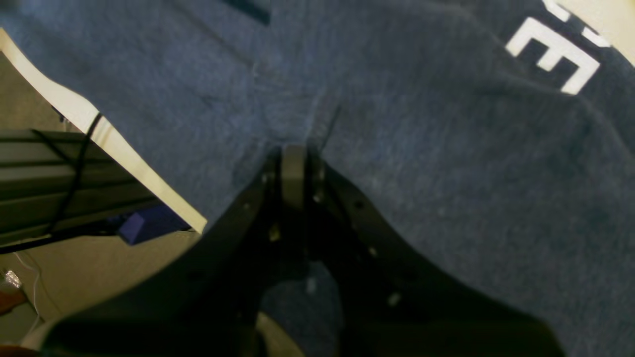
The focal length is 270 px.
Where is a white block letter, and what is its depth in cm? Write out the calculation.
Position in the image: (555, 54)
Edge pixels: (543, 69), (565, 38)
Apparent span = sqrt((565 - 543)^2 + (69 - 38)^2) = 38 px
Real span ≈ 1.5 cm
Depth = focal length * real span / apparent span = 270 * 1.5 / 38 = 10.7 cm
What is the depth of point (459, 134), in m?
0.115
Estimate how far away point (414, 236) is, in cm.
11.8
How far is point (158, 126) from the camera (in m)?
0.158
